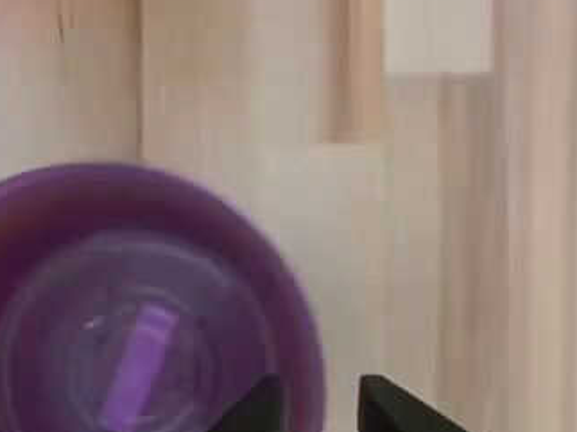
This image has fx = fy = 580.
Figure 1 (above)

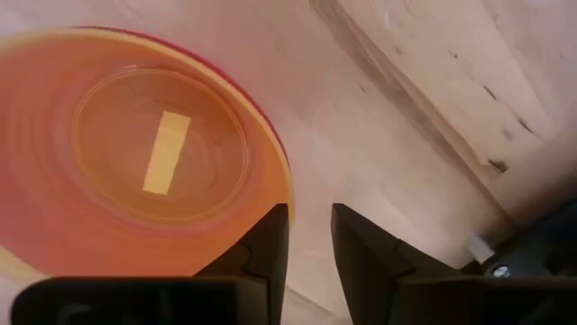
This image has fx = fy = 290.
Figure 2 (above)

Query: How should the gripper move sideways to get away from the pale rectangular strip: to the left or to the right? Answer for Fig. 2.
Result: Right.
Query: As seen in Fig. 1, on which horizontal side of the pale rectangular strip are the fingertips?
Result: Left.
